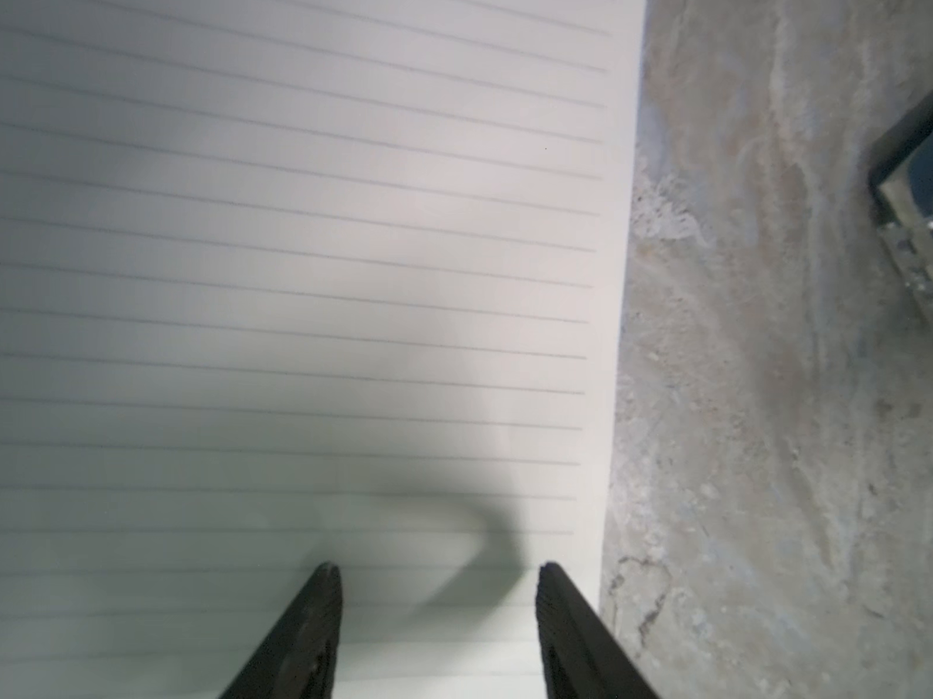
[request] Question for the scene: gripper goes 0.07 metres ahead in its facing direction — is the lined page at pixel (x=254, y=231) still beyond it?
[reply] No.
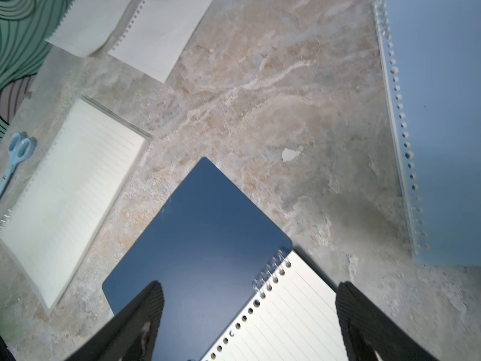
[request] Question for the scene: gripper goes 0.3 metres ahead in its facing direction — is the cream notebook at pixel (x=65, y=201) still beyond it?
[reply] No.
